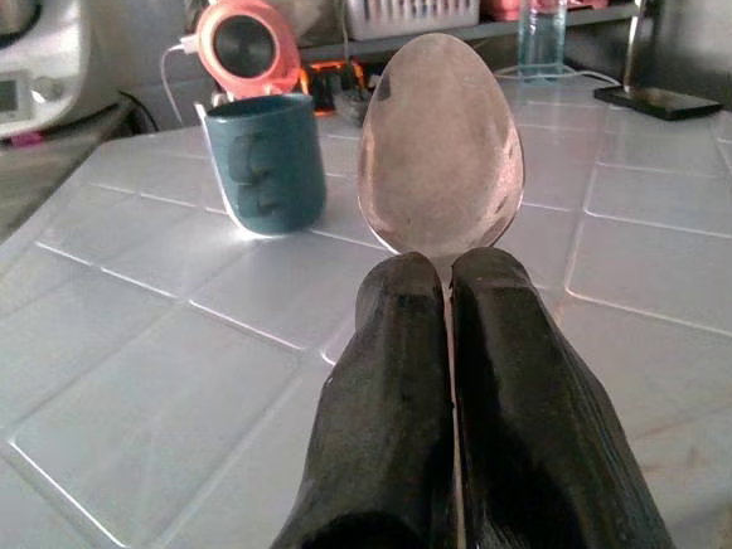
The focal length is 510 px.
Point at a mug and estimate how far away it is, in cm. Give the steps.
Pixel: (261, 139)
Opposite edges: (217, 173), (321, 157)
Span in the image = √((321 - 217)² + (173 - 157)²) = 105 px
Real span ≈ 7.2 cm
Distance from the camera = focal length · real span / span in the image = 510 · 7.2 / 105 = 35.0 cm
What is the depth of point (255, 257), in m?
0.350
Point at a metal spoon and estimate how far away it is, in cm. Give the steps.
Pixel: (441, 165)
Opposite edges: (361, 143), (521, 160)
Span in the image = √((521 - 361)² + (160 - 143)²) = 161 px
Real span ≈ 4.2 cm
Distance from the camera = focal length · real span / span in the image = 510 · 4.2 / 161 = 13.3 cm
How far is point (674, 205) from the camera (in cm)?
36.5
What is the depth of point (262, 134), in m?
0.329
